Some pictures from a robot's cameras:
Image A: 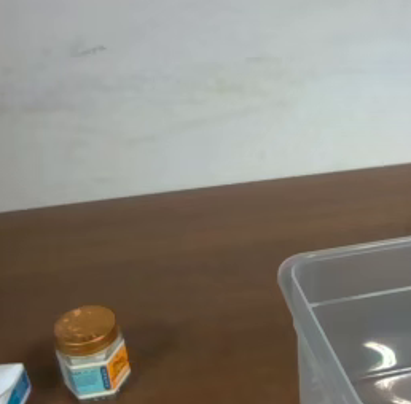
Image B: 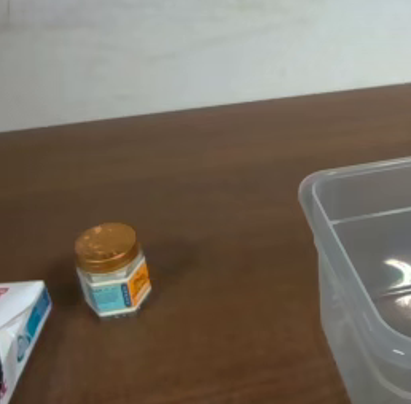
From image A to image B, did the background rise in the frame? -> yes
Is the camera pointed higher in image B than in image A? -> no
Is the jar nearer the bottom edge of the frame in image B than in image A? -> no
